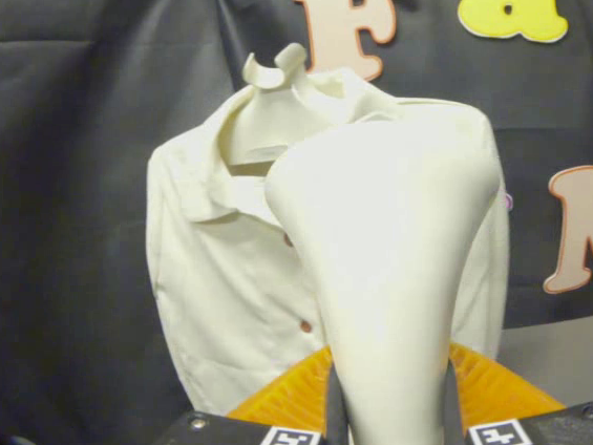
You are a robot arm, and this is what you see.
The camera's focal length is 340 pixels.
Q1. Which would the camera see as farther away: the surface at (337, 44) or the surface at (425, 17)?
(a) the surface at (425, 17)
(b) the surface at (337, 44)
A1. (b) the surface at (337, 44)

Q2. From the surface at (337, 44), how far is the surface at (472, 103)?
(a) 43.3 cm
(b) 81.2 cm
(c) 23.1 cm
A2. (c) 23.1 cm

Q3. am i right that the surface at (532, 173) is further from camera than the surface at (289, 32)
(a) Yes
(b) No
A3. (b) No

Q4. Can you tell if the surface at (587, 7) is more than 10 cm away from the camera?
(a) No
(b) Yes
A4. (b) Yes

